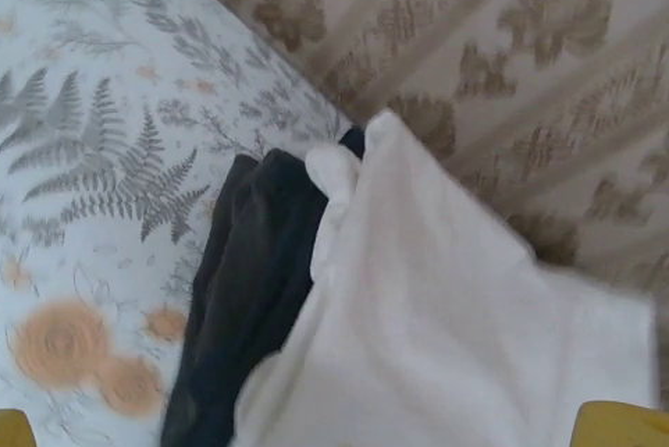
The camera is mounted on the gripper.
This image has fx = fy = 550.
Sideways, where's the folded t-shirt at pixel (x=433, y=378) compared to the fingertips? Use millimetres. Tell me briefly.
I'd say 64 millimeters to the right.
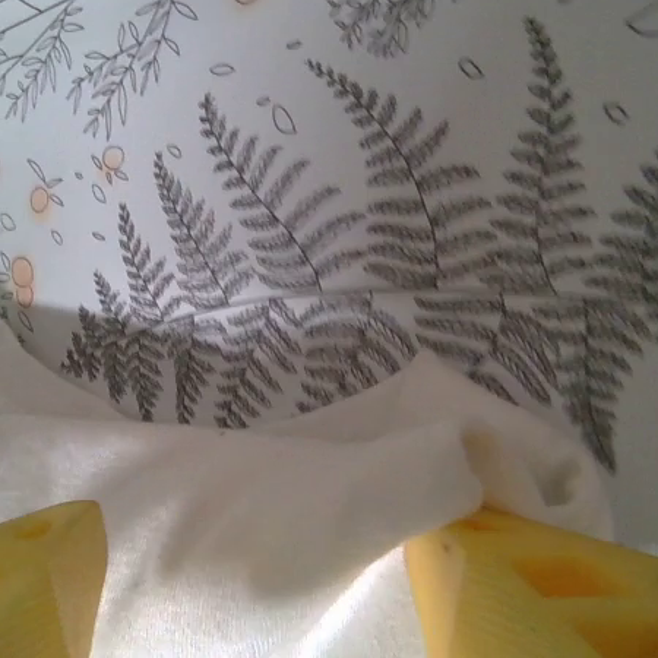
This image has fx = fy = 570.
Sideways, where's the t-shirt at pixel (x=217, y=512) compared to the fingertips? Use millimetres. Tell me briefly.
I'd say 8 millimeters to the left.
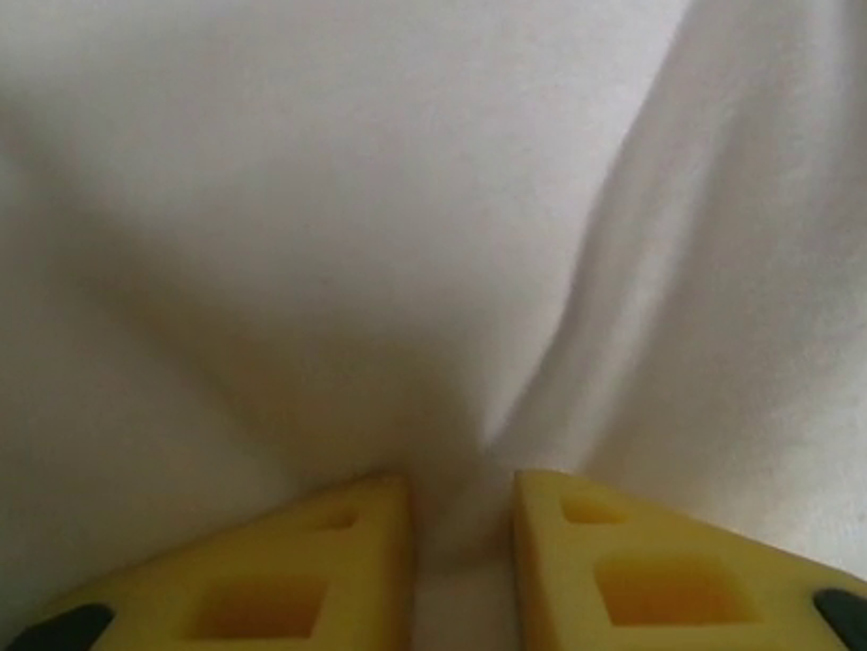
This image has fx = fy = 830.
Sideways, where's the t-shirt at pixel (x=396, y=79) compared to the fingertips? Use millimetres. Tell me briefly.
I'd say 7 millimeters to the left.
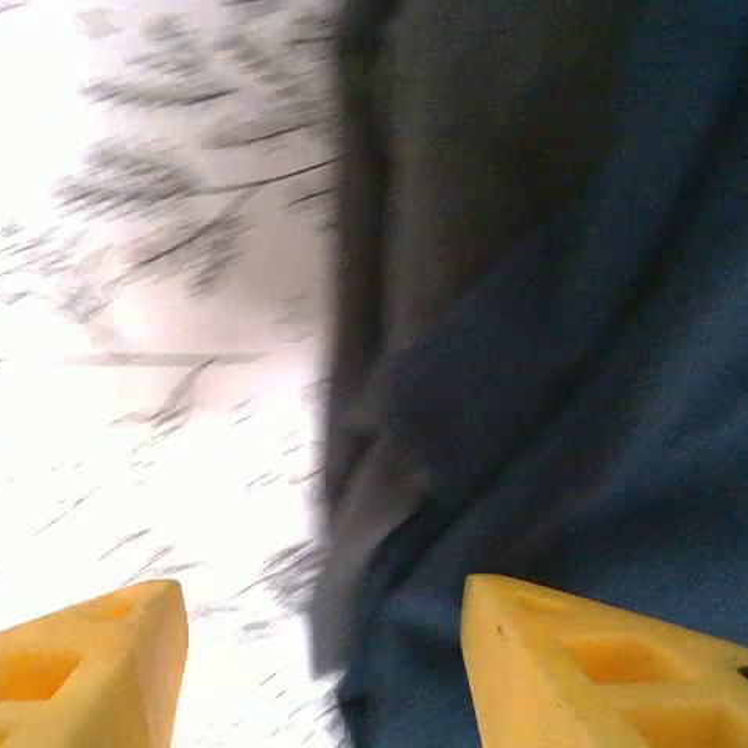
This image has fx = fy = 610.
Sideways, where's the dark cloth at pixel (x=594, y=312) compared to the fingertips? Use millimetres. Tell me briefly.
I'd say 42 millimeters to the right.
